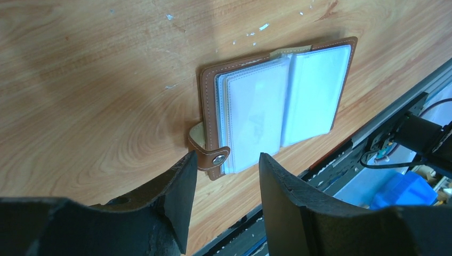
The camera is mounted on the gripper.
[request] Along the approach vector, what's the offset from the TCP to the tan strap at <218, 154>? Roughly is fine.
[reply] 2 cm from the fingertips.
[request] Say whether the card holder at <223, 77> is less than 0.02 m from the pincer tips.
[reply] No.
